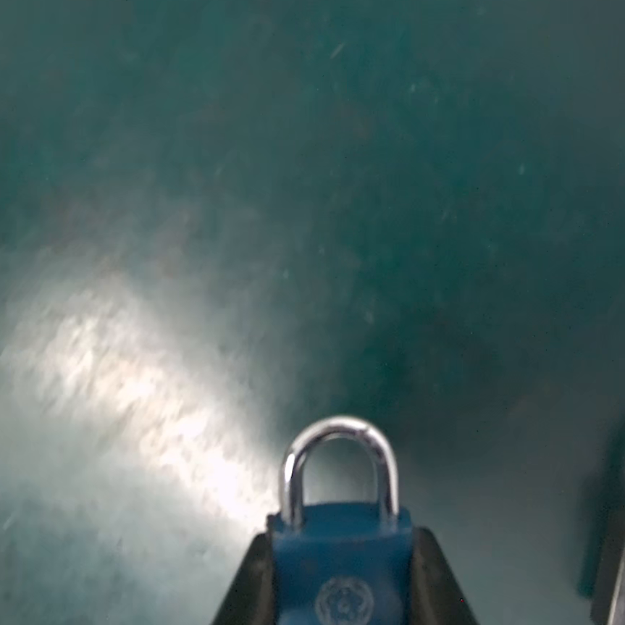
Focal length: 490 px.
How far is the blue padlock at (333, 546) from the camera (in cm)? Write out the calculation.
Real size ≈ 2.5 cm
Endpoints: (273, 551), (412, 541)
Size in pixels = √((412 − 273)² + (551 − 541)²) = 139 px
Distance = focal length × real size / size in pixels = 490 × 2.5 / 139 = 8.8 cm
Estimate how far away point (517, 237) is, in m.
0.114
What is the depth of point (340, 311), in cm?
11.6
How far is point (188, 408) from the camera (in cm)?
11.9
